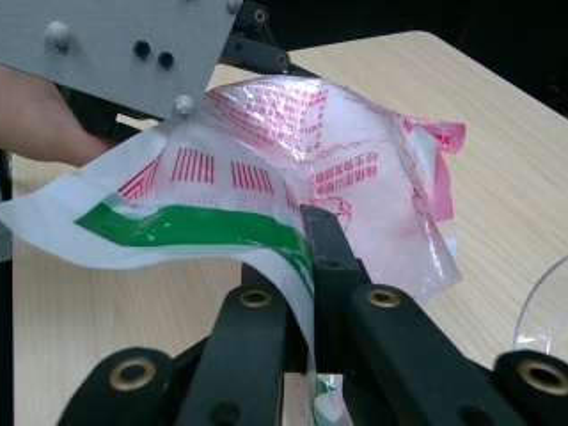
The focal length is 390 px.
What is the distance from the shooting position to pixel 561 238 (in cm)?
34.8

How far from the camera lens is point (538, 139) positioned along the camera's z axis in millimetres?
445

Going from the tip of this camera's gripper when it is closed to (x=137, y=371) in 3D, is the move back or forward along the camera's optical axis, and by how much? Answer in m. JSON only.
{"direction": "back", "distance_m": 0.055}

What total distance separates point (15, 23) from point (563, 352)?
1.150ft

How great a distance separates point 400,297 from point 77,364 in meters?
0.246

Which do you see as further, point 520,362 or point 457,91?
point 457,91

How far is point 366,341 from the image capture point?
0.065 metres

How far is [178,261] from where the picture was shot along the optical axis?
0.301m

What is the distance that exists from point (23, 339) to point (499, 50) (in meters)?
1.608

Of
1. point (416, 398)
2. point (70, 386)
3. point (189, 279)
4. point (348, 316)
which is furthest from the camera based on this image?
point (189, 279)

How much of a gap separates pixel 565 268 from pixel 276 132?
0.390 feet

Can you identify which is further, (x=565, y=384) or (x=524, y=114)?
(x=524, y=114)

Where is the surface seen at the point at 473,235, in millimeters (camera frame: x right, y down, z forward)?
(163, 19, 343)

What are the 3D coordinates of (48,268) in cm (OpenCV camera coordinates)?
(-18.3, 4.3, 28.9)

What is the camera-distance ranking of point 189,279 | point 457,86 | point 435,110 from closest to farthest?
point 189,279, point 435,110, point 457,86

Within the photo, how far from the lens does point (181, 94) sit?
12.1 cm

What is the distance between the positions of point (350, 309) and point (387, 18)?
151.1 centimetres

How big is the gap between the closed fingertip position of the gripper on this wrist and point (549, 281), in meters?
0.106

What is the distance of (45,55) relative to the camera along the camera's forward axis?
98 millimetres

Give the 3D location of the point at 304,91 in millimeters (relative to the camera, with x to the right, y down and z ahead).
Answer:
(8, -51, 162)

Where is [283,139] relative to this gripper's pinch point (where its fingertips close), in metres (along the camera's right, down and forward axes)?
(-0.003, -0.036, 0.043)

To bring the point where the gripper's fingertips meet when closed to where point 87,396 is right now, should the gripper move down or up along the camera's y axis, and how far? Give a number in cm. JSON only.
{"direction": "down", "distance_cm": 1.9}

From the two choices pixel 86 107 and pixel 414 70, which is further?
pixel 414 70

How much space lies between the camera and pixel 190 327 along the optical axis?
0.266m

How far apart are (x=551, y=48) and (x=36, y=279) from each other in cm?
160.3

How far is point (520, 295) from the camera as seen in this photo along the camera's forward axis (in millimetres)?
305

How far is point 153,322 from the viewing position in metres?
0.267
